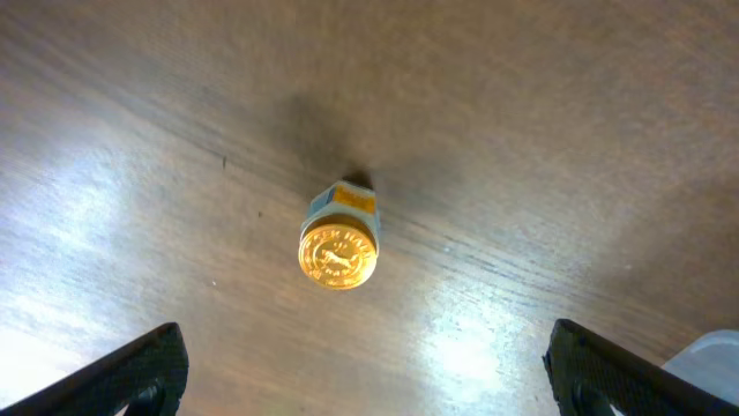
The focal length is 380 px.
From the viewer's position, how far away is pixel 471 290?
257mm

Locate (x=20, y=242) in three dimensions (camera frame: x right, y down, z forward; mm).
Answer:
(-241, 22, 255)

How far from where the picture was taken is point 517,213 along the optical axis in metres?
0.23

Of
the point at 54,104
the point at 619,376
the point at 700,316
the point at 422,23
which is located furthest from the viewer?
the point at 700,316

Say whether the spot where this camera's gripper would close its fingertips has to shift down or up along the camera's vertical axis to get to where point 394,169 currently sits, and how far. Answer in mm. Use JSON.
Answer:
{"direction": "up", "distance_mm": 57}

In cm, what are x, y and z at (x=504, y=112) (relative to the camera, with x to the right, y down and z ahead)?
(7.2, -5.2, 20.3)

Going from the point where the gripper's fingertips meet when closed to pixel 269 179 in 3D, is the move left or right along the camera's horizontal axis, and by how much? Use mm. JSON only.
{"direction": "left", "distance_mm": 60}

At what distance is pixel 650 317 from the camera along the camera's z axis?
261mm

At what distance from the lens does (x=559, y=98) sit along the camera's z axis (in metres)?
0.20

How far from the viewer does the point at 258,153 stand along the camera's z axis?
8.62 inches

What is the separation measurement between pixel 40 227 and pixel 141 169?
0.303ft

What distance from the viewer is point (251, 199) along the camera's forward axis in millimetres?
233

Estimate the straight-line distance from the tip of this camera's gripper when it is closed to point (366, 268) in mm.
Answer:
95

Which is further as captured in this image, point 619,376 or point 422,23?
point 422,23

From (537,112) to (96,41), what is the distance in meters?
0.24

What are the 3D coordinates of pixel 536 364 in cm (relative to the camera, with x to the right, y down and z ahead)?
(12.7, 11.9, 28.6)

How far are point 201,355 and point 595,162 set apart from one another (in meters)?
0.31

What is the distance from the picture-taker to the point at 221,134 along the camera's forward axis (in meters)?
0.21

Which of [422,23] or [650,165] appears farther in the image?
[650,165]

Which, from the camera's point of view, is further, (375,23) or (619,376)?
(375,23)

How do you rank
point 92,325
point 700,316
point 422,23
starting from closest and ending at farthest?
point 422,23 → point 700,316 → point 92,325

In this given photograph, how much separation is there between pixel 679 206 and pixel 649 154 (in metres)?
0.04

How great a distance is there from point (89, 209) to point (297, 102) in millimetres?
159

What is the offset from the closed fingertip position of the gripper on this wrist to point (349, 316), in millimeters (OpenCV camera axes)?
(-15, 43, 177)

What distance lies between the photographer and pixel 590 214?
22.8 cm

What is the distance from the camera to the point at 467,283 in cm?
25.4

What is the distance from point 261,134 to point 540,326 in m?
0.23
